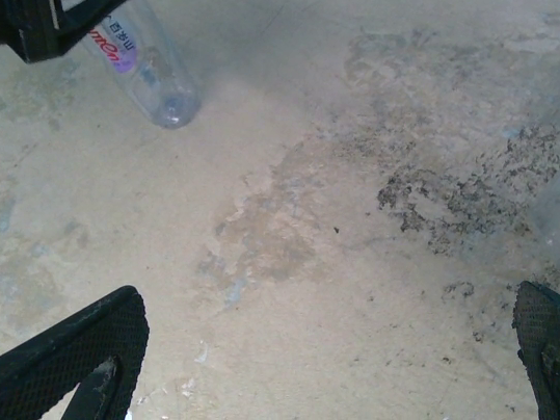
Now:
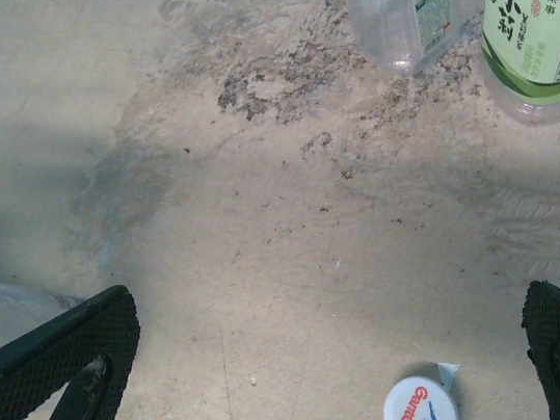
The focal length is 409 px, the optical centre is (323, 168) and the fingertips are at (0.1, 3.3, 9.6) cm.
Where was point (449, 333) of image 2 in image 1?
out of view
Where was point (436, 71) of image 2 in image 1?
out of view
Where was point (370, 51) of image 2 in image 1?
[537, 223]
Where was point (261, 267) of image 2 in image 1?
[374, 384]
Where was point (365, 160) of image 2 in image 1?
[498, 332]
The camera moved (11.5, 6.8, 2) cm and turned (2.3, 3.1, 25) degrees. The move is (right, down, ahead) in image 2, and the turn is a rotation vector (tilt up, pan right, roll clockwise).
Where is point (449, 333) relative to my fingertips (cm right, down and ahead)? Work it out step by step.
Match in image 1: out of view, so can't triangulate
Depth ~ 19.8 cm
Right of the camera ~ 6.2 cm
Down from the camera ~ 8.1 cm
From the fingertips = (right, down, depth) - fingertips = (6.2, 8.1, 19.8) - (0.1, 3.3, 9.6) = (6.1, 4.8, 10.2) cm
Is that point where the fingertips would close? no
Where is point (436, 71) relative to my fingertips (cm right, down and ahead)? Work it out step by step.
Match in image 1: out of view, so can't triangulate
Depth ~ 26.8 cm
Right of the camera = (x - centre x) * depth / focal length = (436 - 323) * 26.8 / 409 = 7.4 cm
Down from the camera = (y - centre y) * depth / focal length = (71 - 168) * 26.8 / 409 = -6.4 cm
From the fingertips = (right, down, depth) - fingertips = (7.4, -6.4, 26.8) - (0.1, 3.3, 9.6) = (7.3, -9.7, 17.2) cm
Is that point where the fingertips would close? no
